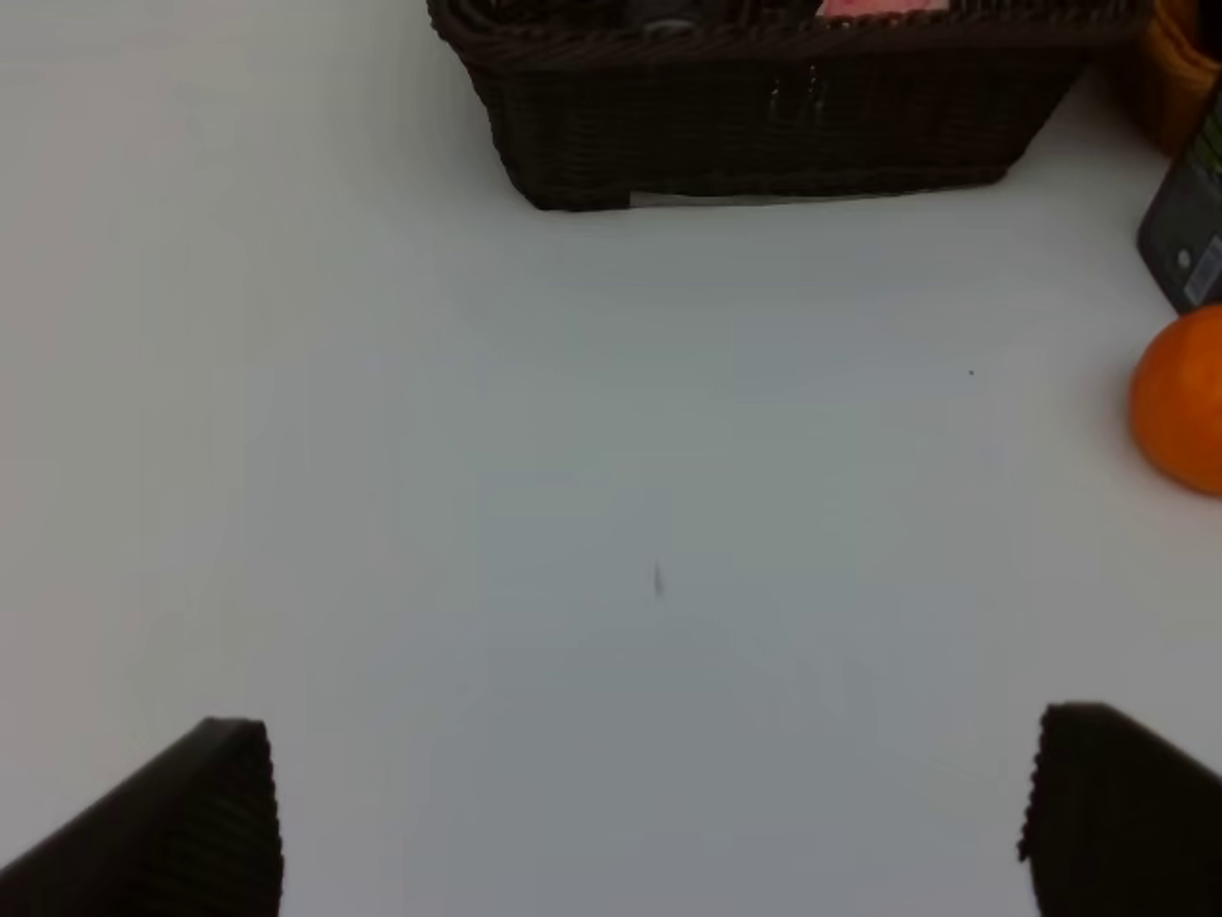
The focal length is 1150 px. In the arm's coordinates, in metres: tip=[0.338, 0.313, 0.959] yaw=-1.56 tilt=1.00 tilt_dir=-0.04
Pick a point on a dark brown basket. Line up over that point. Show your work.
Dark brown basket: at (913, 100)
Spot straight below the gripper: below the image
Gap right in the image ≈ 0.141 m
Gap up in the image ≈ 0.365 m
Image right, in the arm's axes = (cos(yaw), sin(yaw)) = (cos(-1.56), sin(-1.56)) = (0.011, -1.000)
Image up, in the arm's axes = (-sin(yaw), cos(yaw)) = (1.000, 0.011)
Move = gap right × image right + gap up × image up = 0.141 × (0.011, -1.000) + 0.365 × (1.000, 0.011) = (0.367, -0.137) m
New position = tip + move = (0.338, 0.313) + (0.367, -0.137) = (0.705, 0.176) m
Distance to move = √(0.367² + (-0.137)²) = 0.392 m
Lined up before the move (within 0.02 m)? 0.392 ≥ 0.02, so no
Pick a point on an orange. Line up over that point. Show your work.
Orange: at (1177, 381)
Spot straight below the gripper: below the image
Gap right in the image ≈ 0.229 m
Gap up in the image ≈ 0.232 m
Image right, in the arm's axes = (cos(yaw), sin(yaw)) = (cos(-1.56), sin(-1.56)) = (0.011, -1.000)
Image up, in the arm's axes = (-sin(yaw), cos(yaw)) = (1.000, 0.011)
Move = gap right × image right + gap up × image up = 0.229 × (0.011, -1.000) + 0.232 × (1.000, 0.011) = (0.235, -0.226) m
New position = tip + move = (0.338, 0.313) + (0.235, -0.226) = (0.573, 0.087) m
Distance to move = √(0.235² + (-0.226)²) = 0.326 m
Lined up before the move (within 0.02 m)? 0.326 ≥ 0.02, so no
